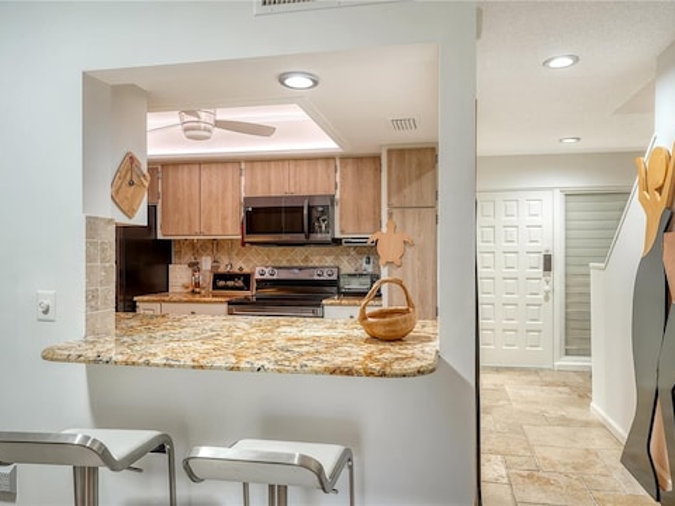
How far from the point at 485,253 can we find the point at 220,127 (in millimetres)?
3275

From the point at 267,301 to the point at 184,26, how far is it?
8.54 feet

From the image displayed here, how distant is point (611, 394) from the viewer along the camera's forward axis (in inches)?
130

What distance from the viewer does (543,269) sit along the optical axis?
16.3ft

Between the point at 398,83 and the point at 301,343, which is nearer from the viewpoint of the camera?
the point at 301,343

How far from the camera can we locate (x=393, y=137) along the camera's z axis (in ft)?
11.4

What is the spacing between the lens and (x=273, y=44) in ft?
5.74

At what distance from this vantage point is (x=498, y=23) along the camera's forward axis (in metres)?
2.17

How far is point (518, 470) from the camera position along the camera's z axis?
9.01ft

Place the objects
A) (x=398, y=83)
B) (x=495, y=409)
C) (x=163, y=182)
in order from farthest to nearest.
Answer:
(x=163, y=182) > (x=495, y=409) > (x=398, y=83)

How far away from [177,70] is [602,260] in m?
4.63

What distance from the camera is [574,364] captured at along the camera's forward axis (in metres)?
4.94

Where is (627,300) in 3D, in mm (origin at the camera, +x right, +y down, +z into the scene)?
(1865, 303, 2920)

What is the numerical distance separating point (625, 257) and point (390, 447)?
2.18 m

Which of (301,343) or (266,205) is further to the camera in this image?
(266,205)

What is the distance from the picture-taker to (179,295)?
451 cm

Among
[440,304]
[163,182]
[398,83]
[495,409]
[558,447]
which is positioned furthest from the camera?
[163,182]

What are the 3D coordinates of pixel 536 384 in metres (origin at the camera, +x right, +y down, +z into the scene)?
(1.94, 1.28, 4.46)

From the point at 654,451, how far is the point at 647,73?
2.17 m

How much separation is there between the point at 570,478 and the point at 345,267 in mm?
2553

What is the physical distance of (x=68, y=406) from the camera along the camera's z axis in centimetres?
195

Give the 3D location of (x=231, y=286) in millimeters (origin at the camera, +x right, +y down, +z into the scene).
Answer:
(-1054, 330, 4710)
